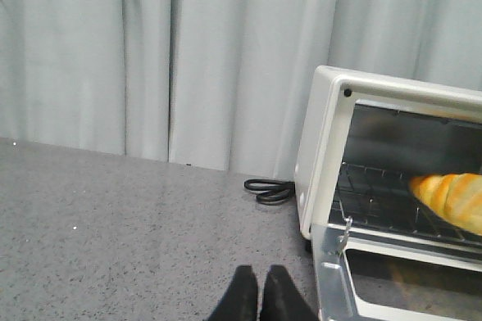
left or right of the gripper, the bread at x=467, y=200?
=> right
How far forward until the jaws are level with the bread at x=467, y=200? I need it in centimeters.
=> ~26.3cm
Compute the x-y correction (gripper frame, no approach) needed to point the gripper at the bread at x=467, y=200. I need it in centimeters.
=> right: 20.3cm and down: 8.5cm
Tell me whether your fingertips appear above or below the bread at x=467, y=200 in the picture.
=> below
